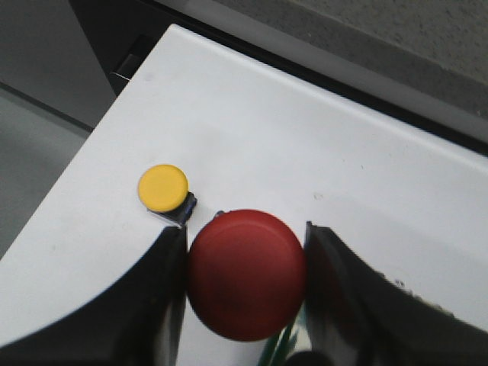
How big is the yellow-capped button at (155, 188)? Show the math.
True size ≈ 3.7 cm
Edge pixels: (138, 188), (187, 188)
Size in pixels = 187 − 138 = 49 px
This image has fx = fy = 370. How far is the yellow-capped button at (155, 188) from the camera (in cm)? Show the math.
Depth = focal length × true size ÷ size in pixels = 370 × 3.7 ÷ 49 = 27.9 cm
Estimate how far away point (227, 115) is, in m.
0.393
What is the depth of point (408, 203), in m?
0.367
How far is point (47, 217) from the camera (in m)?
0.345
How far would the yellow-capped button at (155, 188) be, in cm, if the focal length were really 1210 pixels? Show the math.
Depth = focal length × true size ÷ size in pixels = 1210 × 3.7 ÷ 49 = 91.4 cm
